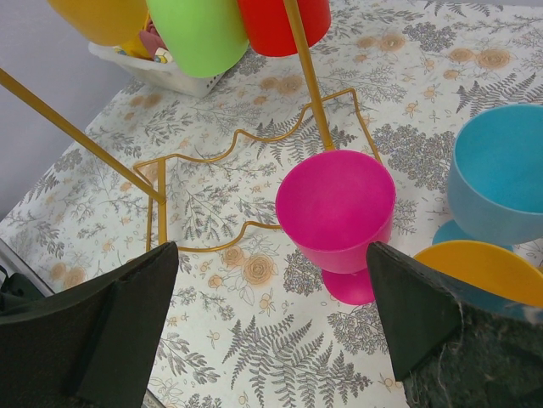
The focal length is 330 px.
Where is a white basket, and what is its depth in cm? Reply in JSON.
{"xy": [163, 72], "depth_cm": 54.6}
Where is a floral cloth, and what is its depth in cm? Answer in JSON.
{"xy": [257, 335], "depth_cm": 37.0}
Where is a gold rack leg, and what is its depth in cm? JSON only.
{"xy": [302, 38], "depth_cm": 28.1}
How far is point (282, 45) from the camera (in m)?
0.302
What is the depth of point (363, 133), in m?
0.458
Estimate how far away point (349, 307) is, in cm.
35.5
